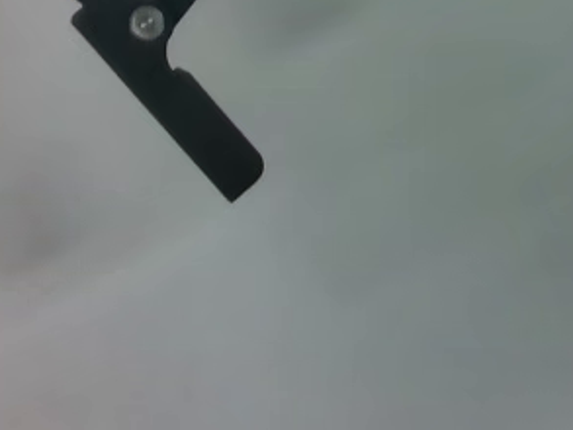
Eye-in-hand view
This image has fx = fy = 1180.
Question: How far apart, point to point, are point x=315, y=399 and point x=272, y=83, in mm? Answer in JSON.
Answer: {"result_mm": 66}

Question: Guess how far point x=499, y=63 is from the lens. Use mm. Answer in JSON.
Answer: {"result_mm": 242}

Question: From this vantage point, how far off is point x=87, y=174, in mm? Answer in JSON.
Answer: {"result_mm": 251}

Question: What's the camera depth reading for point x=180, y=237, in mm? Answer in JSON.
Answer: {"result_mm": 246}

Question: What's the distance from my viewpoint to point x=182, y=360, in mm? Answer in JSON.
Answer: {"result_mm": 241}

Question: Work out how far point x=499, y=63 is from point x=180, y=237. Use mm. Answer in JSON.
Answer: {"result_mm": 75}

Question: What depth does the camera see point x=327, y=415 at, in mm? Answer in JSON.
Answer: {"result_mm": 235}

